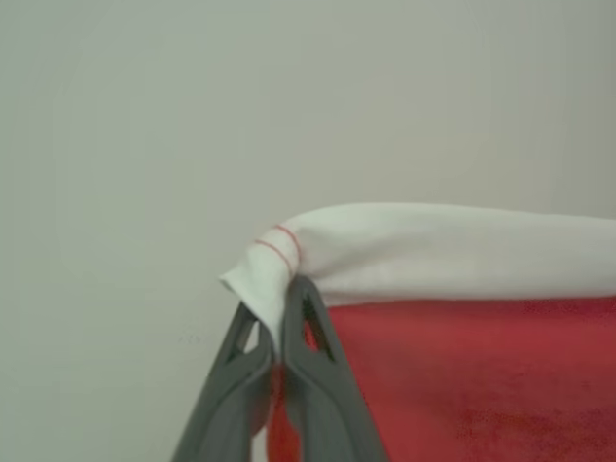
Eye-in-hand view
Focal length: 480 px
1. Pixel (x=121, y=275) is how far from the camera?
Roughly 27.5 centimetres.
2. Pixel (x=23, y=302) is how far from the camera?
Roughly 26.2 centimetres.
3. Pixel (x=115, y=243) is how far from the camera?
Roughly 27.3 centimetres.
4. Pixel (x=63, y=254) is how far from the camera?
Roughly 26.8 centimetres.
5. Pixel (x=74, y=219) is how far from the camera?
Roughly 27.0 centimetres.
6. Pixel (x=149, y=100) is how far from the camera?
Roughly 28.1 centimetres.
